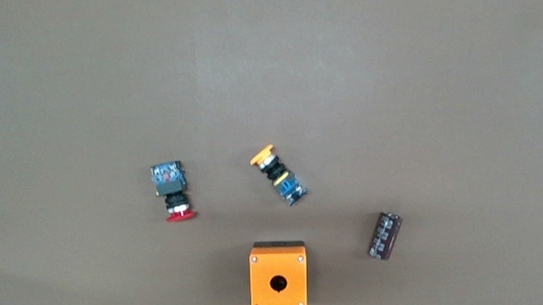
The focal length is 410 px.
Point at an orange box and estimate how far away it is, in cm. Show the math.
Pixel: (279, 280)
Opposite edges: (250, 276), (307, 276)
Span in the image = 307 − 250 = 57 px
Physical span ≈ 7.2 cm
Distance = focal length × physical span / span in the image = 410 × 7.2 / 57 = 51.8 cm
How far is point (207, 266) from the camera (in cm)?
58.3
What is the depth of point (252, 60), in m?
0.54
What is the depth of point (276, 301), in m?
0.53
